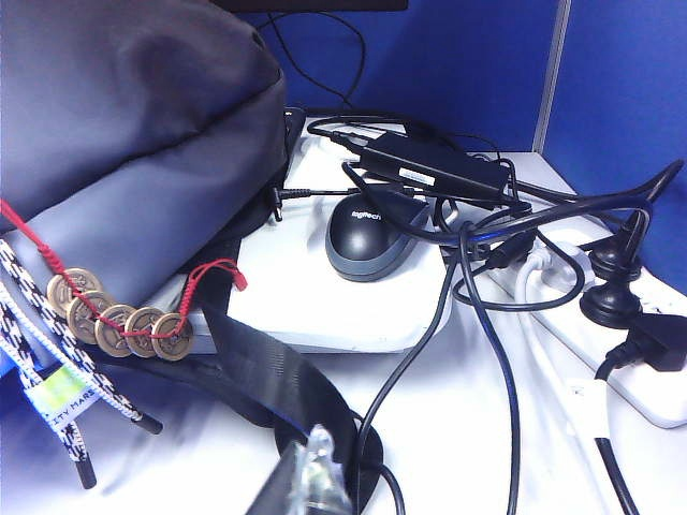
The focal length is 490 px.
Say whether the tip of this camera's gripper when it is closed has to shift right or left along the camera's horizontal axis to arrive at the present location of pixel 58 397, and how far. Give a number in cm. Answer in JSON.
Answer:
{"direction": "left", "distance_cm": 11.2}

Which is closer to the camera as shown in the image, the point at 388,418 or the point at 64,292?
the point at 64,292

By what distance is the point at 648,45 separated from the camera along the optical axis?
46.4cm

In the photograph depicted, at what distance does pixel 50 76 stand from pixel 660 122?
0.486 metres

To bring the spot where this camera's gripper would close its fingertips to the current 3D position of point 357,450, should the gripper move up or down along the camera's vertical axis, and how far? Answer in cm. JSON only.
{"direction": "down", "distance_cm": 5.3}

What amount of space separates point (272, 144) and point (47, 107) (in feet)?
0.386

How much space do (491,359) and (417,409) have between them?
7.0 cm

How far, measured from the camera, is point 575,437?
0.272 metres

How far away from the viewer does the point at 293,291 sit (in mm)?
303

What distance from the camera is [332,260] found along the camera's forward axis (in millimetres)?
315

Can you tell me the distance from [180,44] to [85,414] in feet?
0.738

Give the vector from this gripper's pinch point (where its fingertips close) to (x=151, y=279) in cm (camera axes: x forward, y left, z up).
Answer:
(14.9, 9.0, 2.5)

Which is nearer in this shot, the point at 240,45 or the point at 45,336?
the point at 45,336

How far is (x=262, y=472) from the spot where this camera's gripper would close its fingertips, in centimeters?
18.4

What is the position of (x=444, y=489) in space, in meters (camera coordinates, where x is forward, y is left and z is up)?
(0.250, -0.049, -0.119)

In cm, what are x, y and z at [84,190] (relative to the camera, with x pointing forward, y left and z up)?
(23.9, 12.9, 3.2)

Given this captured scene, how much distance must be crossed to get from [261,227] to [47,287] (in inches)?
6.92

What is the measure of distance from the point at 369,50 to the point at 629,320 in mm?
472

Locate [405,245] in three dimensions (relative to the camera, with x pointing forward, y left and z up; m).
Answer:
(0.313, -0.036, 0.007)

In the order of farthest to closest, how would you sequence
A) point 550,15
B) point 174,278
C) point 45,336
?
point 550,15 → point 174,278 → point 45,336

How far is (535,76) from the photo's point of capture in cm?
65.0

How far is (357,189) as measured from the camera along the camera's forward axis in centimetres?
40.0

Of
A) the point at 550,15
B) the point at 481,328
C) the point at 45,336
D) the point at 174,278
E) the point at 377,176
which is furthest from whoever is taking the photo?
the point at 550,15

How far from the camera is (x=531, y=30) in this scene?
62.1 centimetres

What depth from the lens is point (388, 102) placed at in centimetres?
67.6

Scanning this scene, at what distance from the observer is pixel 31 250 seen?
0.217 meters
